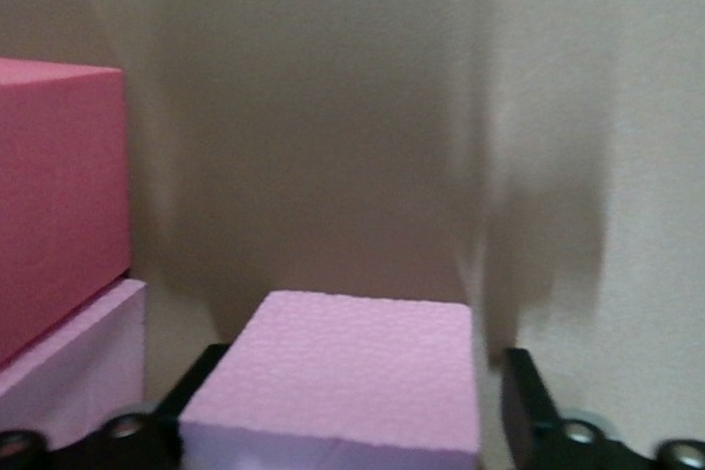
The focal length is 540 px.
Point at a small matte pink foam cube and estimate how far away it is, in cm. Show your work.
Position in the image: (337, 403)
Edge pixels: (192, 400), (474, 400)
Size in the image = 474 − 192 = 282 px
Physical size ≈ 5.9 cm
Depth = focal length × physical size ÷ size in the image = 540 × 5.9 ÷ 282 = 11.3 cm
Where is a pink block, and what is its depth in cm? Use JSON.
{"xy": [39, 172], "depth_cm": 11.7}
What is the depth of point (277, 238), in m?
0.155
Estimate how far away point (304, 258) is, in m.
0.155
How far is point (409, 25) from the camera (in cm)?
13.8
